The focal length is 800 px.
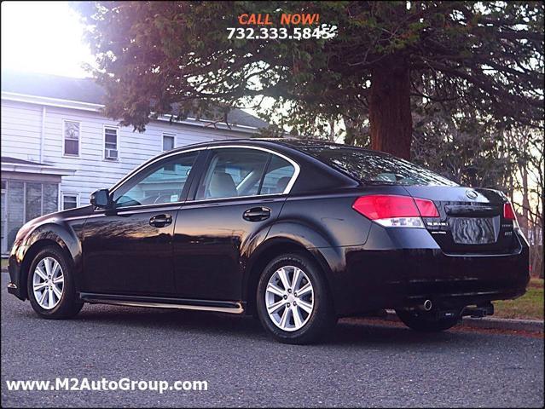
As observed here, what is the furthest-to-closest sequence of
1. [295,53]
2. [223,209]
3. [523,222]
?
[523,222] → [295,53] → [223,209]

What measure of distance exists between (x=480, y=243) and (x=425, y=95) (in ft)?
24.9

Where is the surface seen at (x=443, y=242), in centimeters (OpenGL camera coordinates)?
(116, -26, -543)

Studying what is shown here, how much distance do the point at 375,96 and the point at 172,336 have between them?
5.87 metres

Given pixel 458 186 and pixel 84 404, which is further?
pixel 458 186

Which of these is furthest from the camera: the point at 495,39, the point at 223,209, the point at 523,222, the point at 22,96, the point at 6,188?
the point at 6,188

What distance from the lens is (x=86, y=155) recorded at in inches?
920

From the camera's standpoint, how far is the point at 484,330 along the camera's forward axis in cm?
713

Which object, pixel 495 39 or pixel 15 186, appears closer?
pixel 495 39

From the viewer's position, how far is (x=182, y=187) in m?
6.80

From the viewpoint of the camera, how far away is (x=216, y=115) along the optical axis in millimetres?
14086

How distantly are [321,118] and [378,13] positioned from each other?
6.16 m

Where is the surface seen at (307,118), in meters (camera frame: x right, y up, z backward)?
(0.62, 1.52, -14.15)

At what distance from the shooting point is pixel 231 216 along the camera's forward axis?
6223 mm

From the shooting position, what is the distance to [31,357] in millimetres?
5152

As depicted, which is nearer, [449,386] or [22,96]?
[449,386]

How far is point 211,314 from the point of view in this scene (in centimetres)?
795

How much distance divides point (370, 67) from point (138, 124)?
334cm

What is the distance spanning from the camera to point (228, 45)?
27.1 ft

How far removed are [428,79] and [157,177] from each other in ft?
22.5

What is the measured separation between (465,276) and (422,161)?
899cm

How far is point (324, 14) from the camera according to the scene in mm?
7496

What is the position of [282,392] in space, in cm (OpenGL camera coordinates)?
(5, -98, -416)
